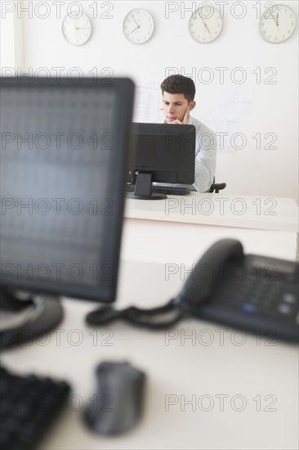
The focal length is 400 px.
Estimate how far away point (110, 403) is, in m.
0.432
